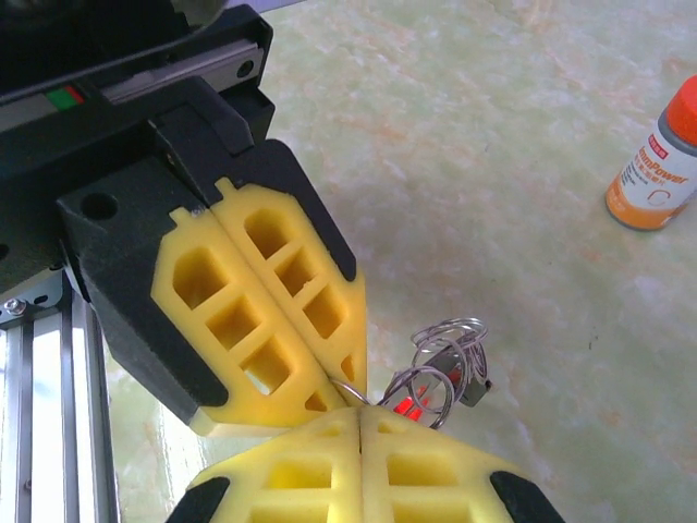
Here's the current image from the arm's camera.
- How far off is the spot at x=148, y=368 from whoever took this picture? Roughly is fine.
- ~9cm.
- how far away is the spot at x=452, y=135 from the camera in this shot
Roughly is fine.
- ~40cm.
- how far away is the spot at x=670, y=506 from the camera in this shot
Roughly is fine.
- ~25cm.
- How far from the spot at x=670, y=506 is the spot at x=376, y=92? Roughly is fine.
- ~40cm.
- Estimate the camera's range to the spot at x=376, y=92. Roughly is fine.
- ~44cm.
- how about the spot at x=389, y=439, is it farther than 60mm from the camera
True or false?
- True.
